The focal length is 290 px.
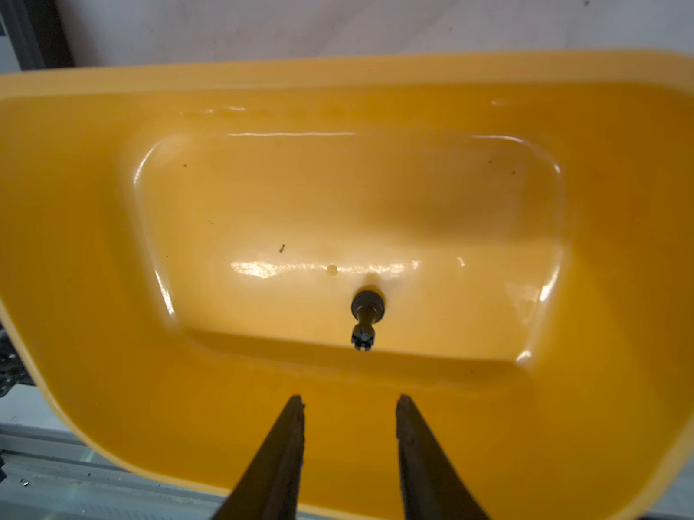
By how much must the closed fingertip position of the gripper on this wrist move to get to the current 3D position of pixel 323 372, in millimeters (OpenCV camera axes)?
(-14, 18, 85)

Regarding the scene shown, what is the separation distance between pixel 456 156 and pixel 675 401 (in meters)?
0.102

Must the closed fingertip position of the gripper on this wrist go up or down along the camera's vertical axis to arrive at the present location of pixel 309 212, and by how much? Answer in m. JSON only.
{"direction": "up", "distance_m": 0.069}

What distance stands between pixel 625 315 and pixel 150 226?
0.723 ft

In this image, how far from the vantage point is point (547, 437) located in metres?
0.137

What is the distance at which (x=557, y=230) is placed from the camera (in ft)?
0.420

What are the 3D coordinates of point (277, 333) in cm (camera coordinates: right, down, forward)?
(-4.2, 4.2, 18.0)

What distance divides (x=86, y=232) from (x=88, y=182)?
0.90 inches

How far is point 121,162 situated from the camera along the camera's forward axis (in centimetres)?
14.1

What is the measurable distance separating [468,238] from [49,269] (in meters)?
0.187

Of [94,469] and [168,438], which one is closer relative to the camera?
[168,438]

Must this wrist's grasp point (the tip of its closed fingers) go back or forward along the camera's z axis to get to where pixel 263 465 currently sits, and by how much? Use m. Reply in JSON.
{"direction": "back", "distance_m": 0.029}

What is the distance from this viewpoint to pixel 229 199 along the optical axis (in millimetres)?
148

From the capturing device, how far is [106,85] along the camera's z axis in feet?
0.239

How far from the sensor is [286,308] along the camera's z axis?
0.170m

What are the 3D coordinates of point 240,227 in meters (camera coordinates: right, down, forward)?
(-0.056, -0.016, 0.154)

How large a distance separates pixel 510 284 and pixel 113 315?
0.674ft

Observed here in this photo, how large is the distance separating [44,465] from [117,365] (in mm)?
279

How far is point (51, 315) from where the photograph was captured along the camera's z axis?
0.129 m

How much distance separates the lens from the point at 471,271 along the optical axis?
0.469 ft

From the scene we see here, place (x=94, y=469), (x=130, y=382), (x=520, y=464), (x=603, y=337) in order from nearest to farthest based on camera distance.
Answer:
(x=603, y=337) → (x=520, y=464) → (x=130, y=382) → (x=94, y=469)

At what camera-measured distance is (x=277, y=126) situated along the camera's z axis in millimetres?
129

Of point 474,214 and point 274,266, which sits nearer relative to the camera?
point 474,214

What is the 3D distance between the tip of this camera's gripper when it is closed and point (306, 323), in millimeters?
80

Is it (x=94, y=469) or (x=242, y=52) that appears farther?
(x=94, y=469)

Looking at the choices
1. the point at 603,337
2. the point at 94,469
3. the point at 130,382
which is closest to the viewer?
the point at 603,337

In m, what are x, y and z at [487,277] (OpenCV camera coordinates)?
(0.069, 0.007, 0.143)
